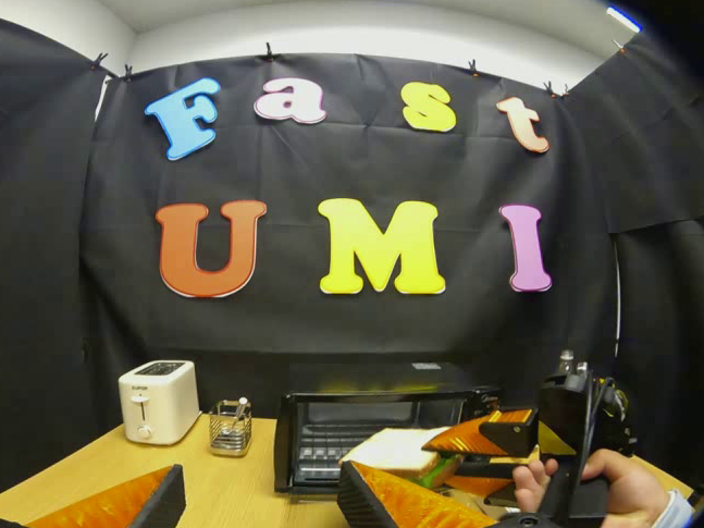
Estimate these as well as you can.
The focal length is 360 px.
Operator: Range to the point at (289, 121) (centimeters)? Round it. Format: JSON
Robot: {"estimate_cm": 103}
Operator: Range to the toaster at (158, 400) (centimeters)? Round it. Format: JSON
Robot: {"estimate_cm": 53}
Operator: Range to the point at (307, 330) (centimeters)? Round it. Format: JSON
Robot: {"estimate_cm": 89}
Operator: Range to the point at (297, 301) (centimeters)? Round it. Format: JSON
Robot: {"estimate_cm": 91}
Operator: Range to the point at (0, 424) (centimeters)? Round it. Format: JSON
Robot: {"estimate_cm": 41}
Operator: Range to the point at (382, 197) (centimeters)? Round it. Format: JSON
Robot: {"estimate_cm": 101}
